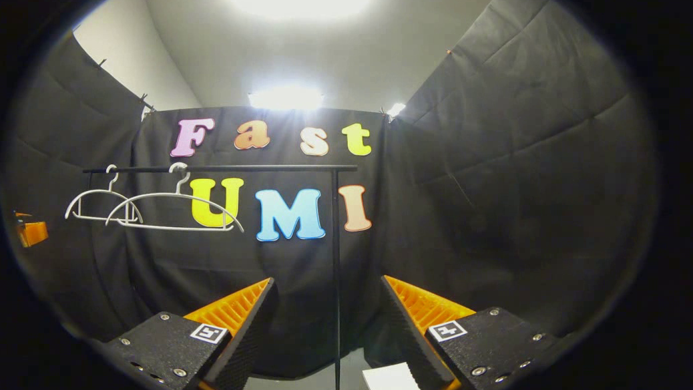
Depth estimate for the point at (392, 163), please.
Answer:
50.0 in.
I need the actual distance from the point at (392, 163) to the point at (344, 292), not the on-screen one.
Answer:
34.8 in.
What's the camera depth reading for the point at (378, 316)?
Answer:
43.7 in.
